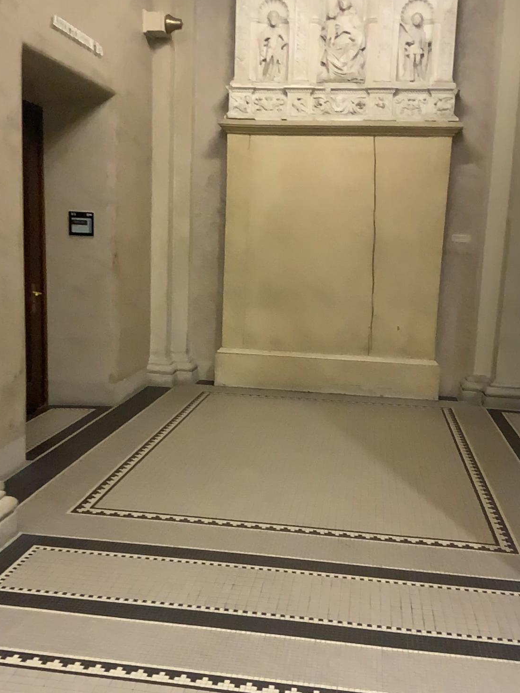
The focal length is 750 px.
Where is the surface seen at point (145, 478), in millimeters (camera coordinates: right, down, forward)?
(-729, 838, 4791)

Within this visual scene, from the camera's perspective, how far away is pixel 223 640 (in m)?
2.94

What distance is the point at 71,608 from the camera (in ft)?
10.3

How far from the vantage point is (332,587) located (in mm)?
3417

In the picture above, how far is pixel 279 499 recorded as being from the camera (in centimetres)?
454

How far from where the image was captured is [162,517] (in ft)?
13.8

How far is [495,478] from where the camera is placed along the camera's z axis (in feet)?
16.3

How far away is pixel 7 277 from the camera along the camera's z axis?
4.56 meters

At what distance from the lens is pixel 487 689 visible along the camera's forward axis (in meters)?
2.65

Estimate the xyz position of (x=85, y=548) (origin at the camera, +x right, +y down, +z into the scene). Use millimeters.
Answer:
(-865, 1002, 3734)

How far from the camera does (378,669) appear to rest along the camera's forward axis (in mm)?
2770

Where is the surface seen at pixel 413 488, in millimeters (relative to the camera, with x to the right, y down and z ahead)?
(972, 901, 4759)
